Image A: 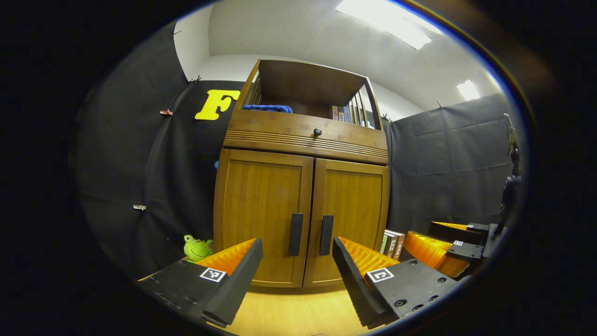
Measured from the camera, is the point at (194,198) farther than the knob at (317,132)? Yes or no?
Yes

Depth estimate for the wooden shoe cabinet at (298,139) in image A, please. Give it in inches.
17.9 in

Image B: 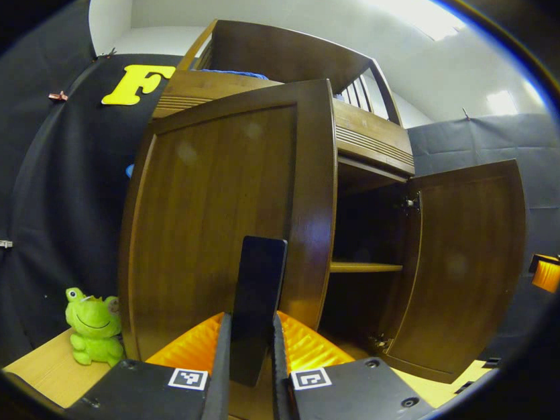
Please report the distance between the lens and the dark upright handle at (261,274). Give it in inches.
5.0 in

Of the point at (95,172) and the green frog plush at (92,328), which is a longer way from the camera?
The point at (95,172)

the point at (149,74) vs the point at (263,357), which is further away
The point at (149,74)

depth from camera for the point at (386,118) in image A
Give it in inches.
50.9 in

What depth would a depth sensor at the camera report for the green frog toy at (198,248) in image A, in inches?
15.9 in

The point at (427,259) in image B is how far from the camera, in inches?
14.6 in

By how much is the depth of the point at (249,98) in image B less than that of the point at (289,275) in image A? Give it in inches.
6.9 in

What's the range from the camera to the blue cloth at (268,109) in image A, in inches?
20.1 in

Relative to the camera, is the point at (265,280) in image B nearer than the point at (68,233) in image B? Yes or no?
Yes

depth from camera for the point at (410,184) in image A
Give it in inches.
40.4 in

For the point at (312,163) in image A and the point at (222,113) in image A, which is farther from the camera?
The point at (222,113) in image A

